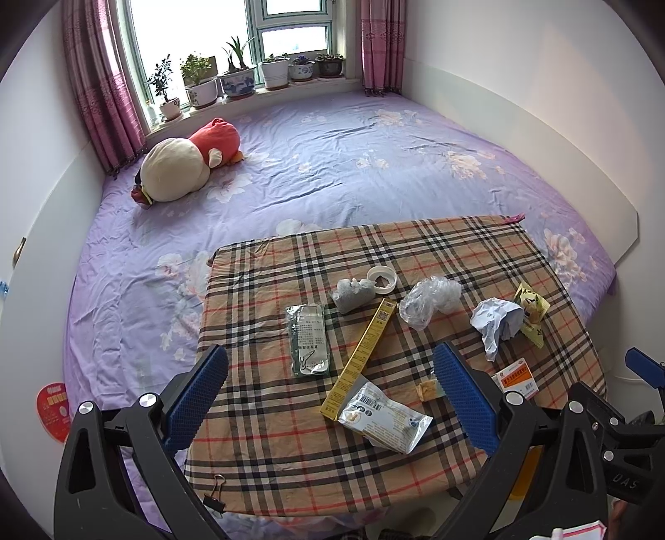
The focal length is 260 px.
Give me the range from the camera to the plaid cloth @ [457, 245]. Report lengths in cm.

I'd estimate 37.3 cm.

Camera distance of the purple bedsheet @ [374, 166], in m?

I'd say 0.957 m.

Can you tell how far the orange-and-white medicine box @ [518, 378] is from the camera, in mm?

Maybe 214 mm.

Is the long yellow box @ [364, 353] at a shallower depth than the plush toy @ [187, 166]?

Yes

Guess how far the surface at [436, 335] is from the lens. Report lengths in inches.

11.0 in from the camera.

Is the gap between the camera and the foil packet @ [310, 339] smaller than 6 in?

No

